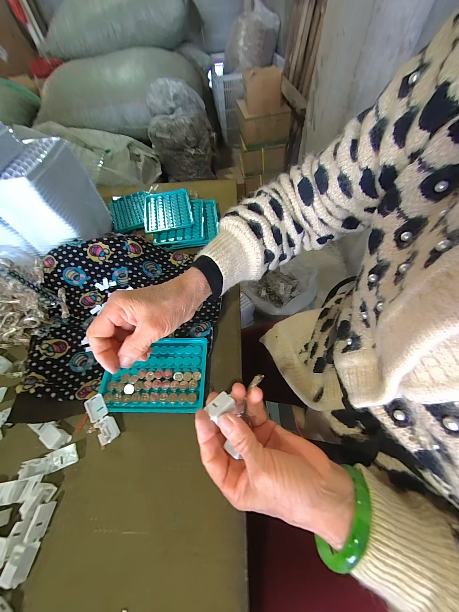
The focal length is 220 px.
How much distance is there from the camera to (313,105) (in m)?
1.112

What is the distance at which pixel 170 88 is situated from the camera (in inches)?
52.14

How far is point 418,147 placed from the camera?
175mm

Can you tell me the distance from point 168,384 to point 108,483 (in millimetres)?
114

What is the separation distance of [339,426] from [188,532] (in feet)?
0.647

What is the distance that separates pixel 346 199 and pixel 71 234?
1.318 feet

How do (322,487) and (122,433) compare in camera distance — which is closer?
(322,487)

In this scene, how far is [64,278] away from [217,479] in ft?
1.160

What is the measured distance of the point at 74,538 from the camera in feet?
0.712

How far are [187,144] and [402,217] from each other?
5.328 feet

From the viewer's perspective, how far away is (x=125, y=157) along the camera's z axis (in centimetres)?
137.0

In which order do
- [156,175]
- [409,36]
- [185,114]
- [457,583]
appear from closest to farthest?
[457,583], [409,36], [185,114], [156,175]

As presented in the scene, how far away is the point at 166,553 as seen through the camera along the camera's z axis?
20.9 cm

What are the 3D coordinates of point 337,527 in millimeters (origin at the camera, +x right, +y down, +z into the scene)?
(83, 170, 172)

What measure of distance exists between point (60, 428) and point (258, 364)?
363 millimetres

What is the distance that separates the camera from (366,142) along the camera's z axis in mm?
213

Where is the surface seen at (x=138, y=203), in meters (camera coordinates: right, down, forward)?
(-0.207, -0.233, 0.509)

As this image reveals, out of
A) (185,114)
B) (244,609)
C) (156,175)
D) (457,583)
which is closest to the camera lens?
(457,583)

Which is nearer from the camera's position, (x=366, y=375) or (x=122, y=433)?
(x=366, y=375)

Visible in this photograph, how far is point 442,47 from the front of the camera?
6.61 inches

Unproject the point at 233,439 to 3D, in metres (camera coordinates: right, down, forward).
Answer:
(0.004, 0.119, 0.199)

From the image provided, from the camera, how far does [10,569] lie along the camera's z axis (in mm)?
197

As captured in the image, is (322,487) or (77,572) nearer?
(322,487)
